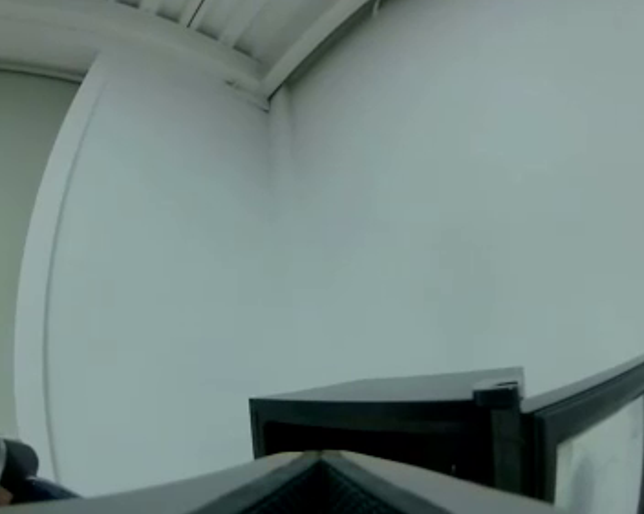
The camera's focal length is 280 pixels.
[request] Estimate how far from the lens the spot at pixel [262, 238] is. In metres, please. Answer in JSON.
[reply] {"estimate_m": 1.292}
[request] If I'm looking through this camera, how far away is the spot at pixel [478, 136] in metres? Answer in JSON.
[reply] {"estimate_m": 0.794}
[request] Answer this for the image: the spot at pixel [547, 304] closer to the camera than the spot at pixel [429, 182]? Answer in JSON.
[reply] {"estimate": true}
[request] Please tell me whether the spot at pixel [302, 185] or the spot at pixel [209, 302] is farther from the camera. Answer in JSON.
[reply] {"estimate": "spot at pixel [302, 185]"}
